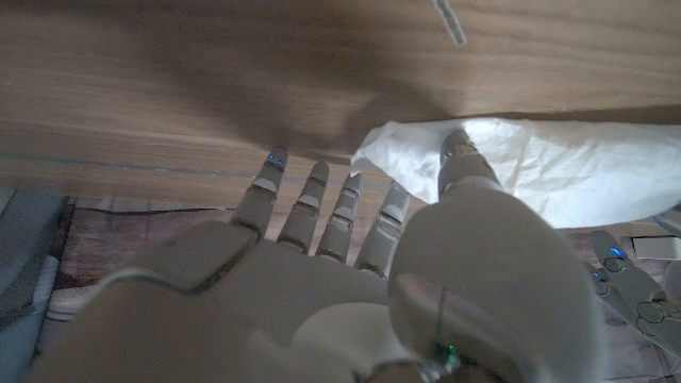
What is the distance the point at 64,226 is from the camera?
46.1 centimetres

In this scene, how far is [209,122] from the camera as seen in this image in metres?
0.15

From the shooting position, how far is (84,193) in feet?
1.36

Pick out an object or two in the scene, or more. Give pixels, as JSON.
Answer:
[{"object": "tissue paper", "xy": [575, 165]}]

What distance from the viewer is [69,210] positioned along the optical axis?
472mm

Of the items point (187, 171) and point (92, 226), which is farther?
point (92, 226)

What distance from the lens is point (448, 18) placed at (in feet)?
0.24

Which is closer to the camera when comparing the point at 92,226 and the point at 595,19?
the point at 595,19

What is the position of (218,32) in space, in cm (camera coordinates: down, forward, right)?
(-5.5, 8.4, -4.5)

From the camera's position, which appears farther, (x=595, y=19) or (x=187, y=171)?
(x=187, y=171)

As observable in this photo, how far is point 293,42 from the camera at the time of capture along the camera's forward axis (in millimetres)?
87

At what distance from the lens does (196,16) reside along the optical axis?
0.08 meters

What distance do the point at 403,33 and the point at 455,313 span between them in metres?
0.08

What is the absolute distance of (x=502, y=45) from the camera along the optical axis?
81 millimetres

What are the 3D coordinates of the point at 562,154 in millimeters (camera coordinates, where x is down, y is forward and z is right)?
(-22, 125, 115)

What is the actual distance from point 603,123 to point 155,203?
2.161 feet

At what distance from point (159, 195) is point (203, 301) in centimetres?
44.1

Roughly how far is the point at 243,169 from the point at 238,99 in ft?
0.41
